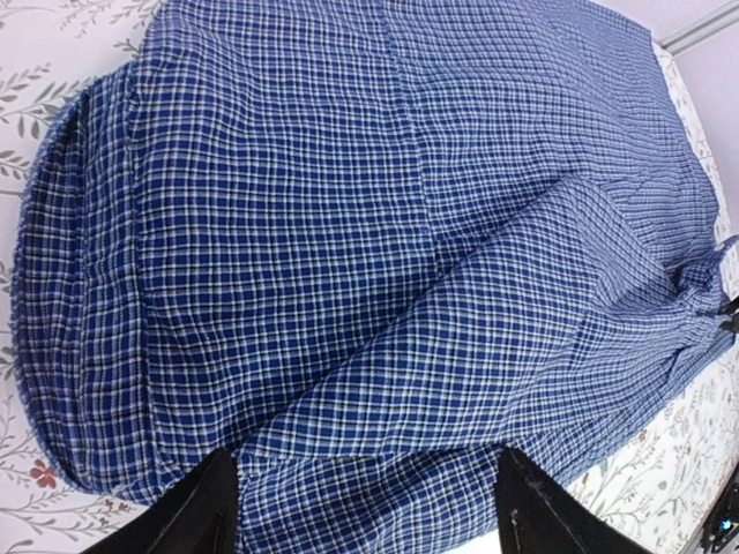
Query: From where the camera stands, is the spot at (447, 181) or the spot at (286, 67) closer?
Result: the spot at (286, 67)
Query: Which of these two is further from the camera: the spot at (636, 510), the spot at (229, 84)?
Result: the spot at (636, 510)
Query: Find the depth of the spot at (574, 287).
Result: approximately 20.2 centimetres
